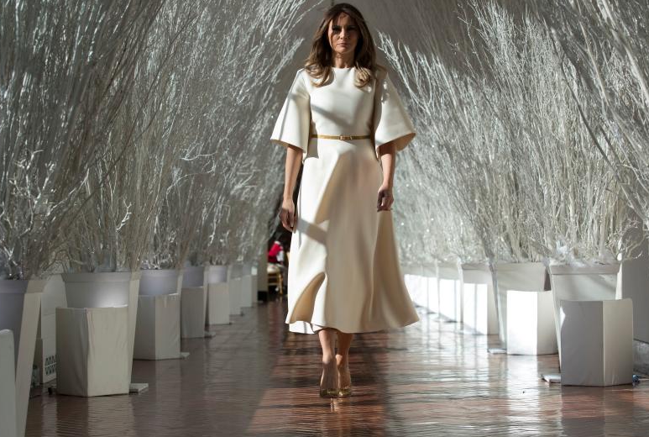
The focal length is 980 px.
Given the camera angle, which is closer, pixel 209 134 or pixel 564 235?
pixel 564 235

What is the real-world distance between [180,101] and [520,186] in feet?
6.19

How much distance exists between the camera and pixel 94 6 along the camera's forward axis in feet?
9.44

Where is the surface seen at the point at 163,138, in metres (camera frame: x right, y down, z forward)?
(-0.83, -0.42, 5.09)

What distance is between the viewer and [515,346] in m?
5.67

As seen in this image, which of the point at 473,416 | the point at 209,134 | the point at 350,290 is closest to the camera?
the point at 473,416

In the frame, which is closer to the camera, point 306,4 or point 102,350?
point 102,350

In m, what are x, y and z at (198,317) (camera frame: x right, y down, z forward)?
(-0.94, 0.74, 7.39)

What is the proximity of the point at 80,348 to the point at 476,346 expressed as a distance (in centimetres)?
300

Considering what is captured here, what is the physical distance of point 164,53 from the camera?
498cm

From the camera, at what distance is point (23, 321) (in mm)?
2796

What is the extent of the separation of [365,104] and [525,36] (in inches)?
48.8

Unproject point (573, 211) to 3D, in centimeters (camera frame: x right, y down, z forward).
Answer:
(119, -3, 463)

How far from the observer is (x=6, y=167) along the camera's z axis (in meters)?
2.76

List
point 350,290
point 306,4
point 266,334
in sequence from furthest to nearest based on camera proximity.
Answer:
point 306,4 > point 266,334 > point 350,290

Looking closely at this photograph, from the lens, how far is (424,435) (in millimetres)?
3024

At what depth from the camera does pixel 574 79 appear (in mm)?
4020

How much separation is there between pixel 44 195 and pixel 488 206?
11.9 feet

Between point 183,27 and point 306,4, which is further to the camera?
point 306,4

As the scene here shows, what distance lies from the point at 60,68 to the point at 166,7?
2.29 metres

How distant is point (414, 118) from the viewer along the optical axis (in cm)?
775

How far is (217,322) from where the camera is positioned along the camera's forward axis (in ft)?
30.0

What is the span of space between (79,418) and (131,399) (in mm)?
523
